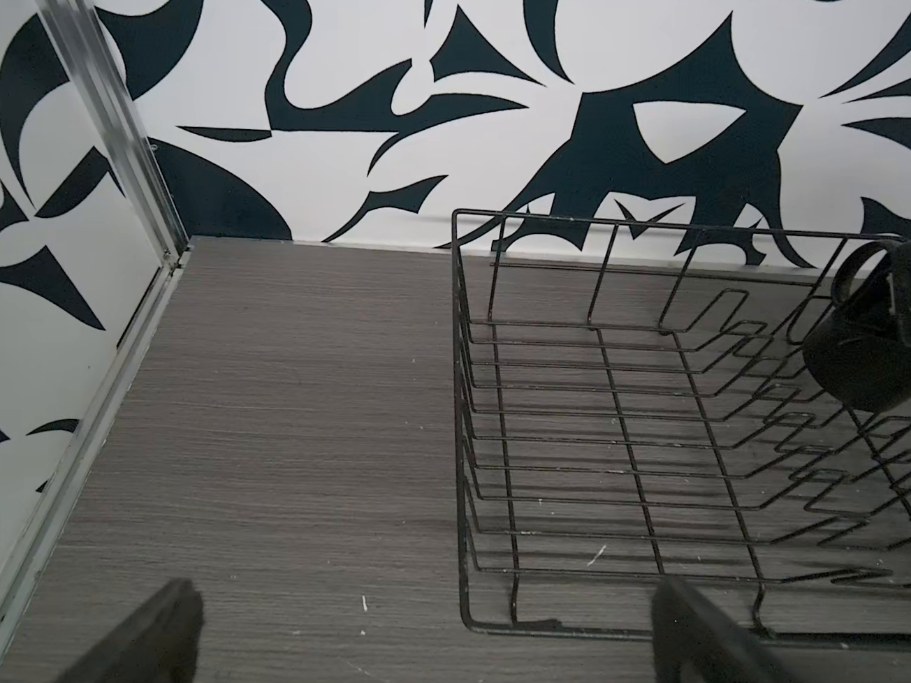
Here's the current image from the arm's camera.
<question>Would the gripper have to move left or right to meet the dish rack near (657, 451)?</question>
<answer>right</answer>
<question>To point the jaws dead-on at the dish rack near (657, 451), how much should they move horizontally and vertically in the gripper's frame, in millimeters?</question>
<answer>right 221 mm, then down 188 mm</answer>
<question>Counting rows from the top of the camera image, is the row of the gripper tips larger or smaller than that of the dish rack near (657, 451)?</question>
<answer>larger</answer>
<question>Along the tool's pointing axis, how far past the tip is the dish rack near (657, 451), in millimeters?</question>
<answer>roughly 279 mm</answer>
